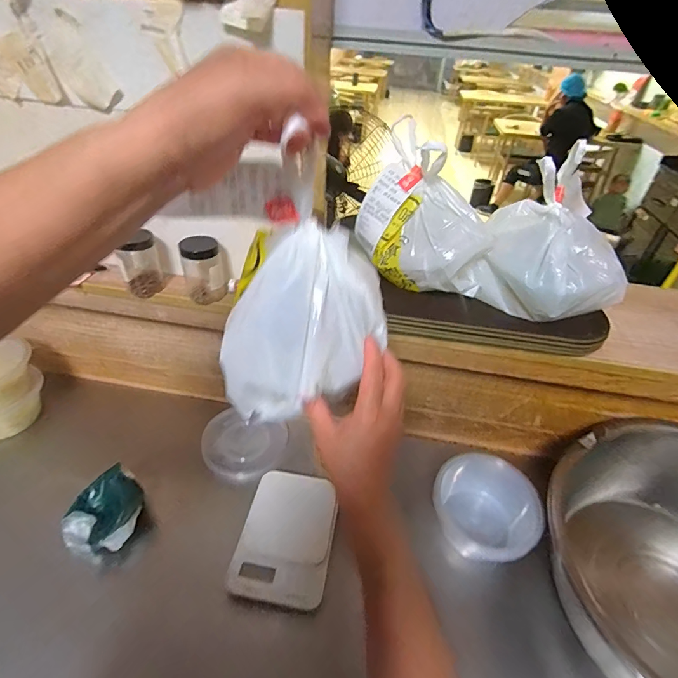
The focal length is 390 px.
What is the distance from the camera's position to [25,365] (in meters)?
0.72

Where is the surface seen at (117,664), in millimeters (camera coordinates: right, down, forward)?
(-298, 437, 528)

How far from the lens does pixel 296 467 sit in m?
0.73

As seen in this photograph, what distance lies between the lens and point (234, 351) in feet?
1.18

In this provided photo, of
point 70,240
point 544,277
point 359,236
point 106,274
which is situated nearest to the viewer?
point 70,240

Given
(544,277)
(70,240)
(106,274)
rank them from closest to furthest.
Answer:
(70,240) < (544,277) < (106,274)

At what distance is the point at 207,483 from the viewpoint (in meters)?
0.74

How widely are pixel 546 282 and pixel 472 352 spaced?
0.15m

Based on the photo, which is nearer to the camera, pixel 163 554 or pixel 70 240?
pixel 70 240

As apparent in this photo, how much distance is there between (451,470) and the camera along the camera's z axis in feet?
2.31

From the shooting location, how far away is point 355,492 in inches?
14.33

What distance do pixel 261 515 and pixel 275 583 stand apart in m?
0.11

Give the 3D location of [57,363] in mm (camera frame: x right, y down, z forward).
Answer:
(-635, 55, 887)

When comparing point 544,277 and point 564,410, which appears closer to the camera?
point 544,277

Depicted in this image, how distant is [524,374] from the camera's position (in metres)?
0.63

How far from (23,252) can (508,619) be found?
871 millimetres

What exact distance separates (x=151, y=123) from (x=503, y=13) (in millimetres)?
547

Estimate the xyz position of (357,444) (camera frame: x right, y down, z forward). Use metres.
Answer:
(0.017, 0.093, 0.347)

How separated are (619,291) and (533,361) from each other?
0.489ft

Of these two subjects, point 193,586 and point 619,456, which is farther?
point 619,456

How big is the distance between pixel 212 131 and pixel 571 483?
80.8 cm

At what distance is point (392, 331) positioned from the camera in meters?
0.60

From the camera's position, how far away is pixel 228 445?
0.79 m
